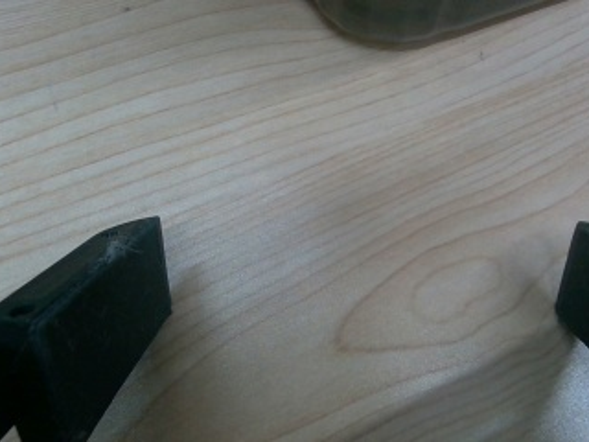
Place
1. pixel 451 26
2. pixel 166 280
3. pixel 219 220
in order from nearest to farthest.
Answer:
pixel 166 280 → pixel 219 220 → pixel 451 26

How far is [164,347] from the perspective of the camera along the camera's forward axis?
0.095m

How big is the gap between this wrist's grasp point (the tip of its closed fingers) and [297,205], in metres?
0.019

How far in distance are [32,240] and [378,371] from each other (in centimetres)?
9.4

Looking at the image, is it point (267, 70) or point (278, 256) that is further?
point (267, 70)

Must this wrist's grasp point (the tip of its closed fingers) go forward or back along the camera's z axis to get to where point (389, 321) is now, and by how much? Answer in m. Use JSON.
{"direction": "back", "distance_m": 0.017}

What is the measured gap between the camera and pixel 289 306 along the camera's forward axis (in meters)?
0.096

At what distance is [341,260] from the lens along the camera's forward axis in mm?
100

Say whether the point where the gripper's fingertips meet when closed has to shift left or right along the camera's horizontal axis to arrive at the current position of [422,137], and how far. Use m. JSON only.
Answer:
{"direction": "right", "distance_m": 0.019}

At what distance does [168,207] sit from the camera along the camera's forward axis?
110mm

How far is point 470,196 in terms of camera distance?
0.105 metres

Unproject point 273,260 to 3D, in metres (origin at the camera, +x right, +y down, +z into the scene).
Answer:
(-0.005, 0.010, 0.102)

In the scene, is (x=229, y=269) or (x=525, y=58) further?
(x=525, y=58)

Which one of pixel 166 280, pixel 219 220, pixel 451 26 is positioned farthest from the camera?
pixel 451 26

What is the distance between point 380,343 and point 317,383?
17 mm

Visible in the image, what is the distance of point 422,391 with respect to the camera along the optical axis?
0.086m

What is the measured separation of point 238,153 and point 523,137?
8.3cm

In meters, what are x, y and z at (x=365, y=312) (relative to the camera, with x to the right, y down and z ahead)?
(0.017, 0.022, 0.094)

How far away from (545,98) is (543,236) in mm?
48

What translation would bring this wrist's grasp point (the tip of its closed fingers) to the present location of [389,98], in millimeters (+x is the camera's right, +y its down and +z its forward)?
(10, -40, 10)

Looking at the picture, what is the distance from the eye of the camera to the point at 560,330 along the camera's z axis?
89 mm

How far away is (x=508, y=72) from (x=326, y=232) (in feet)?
0.265

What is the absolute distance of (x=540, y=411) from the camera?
82 millimetres

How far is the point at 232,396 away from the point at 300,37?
0.364 feet

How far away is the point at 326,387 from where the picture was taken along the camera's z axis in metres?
0.088

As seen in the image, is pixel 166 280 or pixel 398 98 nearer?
pixel 166 280

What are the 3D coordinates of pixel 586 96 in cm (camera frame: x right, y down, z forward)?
(9.1, -3.9, 11.7)
